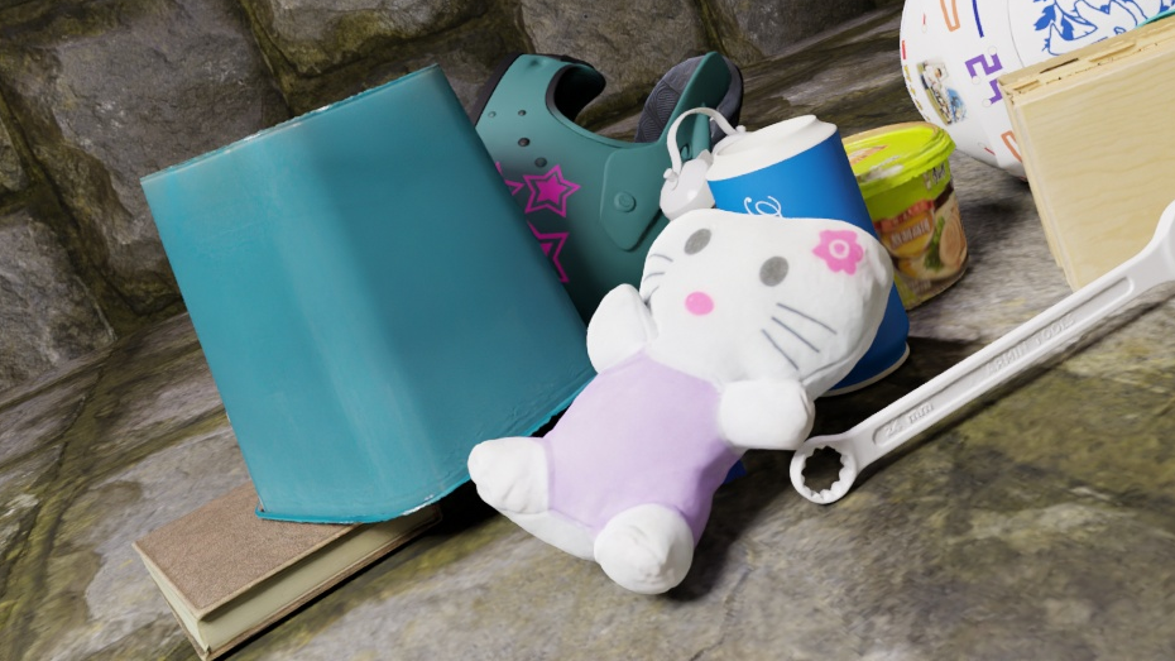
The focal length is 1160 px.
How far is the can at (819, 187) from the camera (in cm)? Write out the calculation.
Endpoints: (759, 128), (860, 389)
Real size ≈ 15.9 cm
Size in pixels = sqrt((860 - 759)^2 + (389 - 128)^2) = 280 px
Depth = focal length * real size / size in pixels = 1160 * 15.9 / 280 = 65.9 cm
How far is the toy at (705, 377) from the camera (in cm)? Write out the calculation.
Endpoints: (844, 221), (557, 548)
Real size ≈ 20.8 cm
Size in pixels = sqrt((844 - 557)^2 + (548 - 221)^2) = 435 px
Depth = focal length * real size / size in pixels = 1160 * 20.8 / 435 = 55.5 cm
